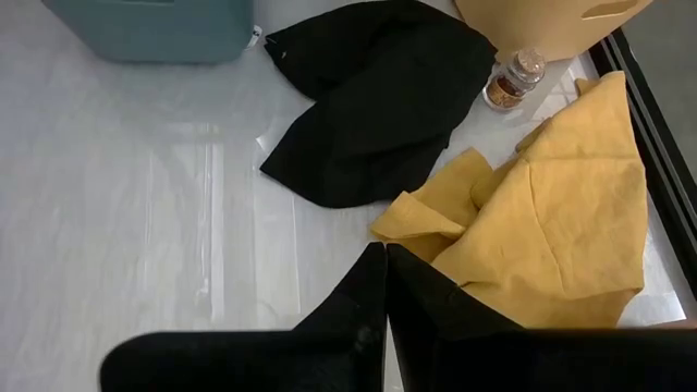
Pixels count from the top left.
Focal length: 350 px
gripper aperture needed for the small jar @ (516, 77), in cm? 3.7 cm
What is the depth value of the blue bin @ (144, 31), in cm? 28.4 cm
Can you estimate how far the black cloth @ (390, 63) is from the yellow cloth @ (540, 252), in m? 0.203 m
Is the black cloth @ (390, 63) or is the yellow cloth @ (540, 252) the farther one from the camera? the black cloth
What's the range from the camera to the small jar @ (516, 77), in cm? 34.5 cm
